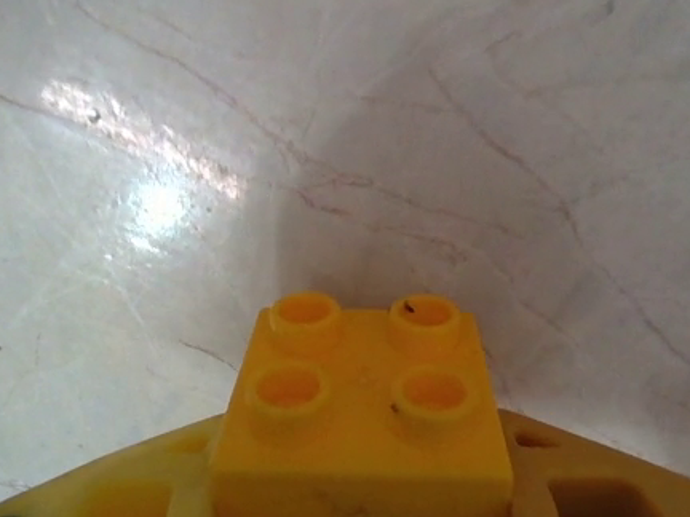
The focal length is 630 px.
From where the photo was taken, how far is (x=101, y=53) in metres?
0.089

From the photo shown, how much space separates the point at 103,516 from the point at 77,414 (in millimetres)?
58

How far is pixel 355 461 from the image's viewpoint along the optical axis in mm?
67

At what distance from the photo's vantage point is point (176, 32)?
0.284ft

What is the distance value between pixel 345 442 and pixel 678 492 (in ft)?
0.116

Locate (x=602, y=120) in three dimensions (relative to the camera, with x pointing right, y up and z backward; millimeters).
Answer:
(35, 19, -84)

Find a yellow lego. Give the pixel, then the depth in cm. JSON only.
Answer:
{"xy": [366, 442], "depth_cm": 7.0}

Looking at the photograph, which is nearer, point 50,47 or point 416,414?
point 416,414

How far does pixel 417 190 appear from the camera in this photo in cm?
9.2

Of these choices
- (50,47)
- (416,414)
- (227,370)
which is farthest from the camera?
(227,370)

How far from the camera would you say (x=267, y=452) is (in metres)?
0.069

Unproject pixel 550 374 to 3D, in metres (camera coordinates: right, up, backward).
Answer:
(0.033, -0.019, -0.102)

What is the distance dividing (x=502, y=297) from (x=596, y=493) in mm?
34

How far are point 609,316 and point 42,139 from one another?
3.62 inches

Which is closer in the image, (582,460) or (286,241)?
(582,460)

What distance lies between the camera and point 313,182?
9.4 centimetres

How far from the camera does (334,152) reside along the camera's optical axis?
0.091 meters

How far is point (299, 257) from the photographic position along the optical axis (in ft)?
0.326
